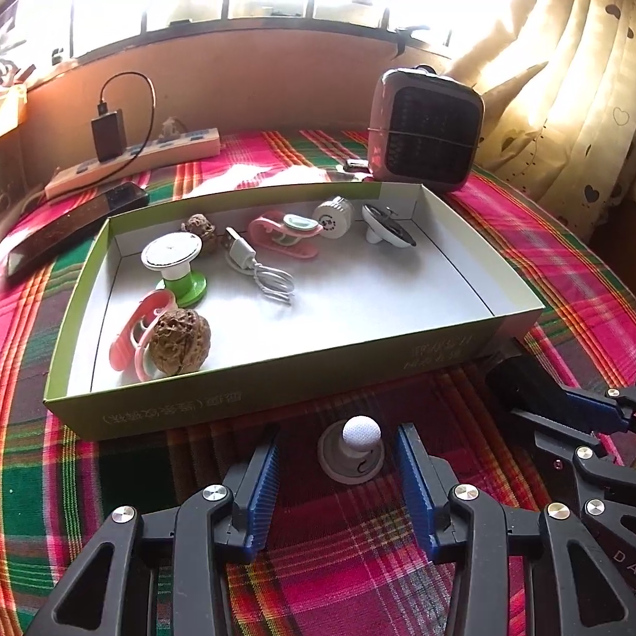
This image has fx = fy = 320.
In which direction, left or right, would the white-topped green spool need to slide to be horizontally centred in this wrist-camera image? Answer: Right.
The camera is staying still. Which way should the small heater move so it's centred from side to side in the photo? Answer: Left.
The pink clip stays put; to reach it, must the black charger move farther from the camera or closer to it? Answer: Closer.
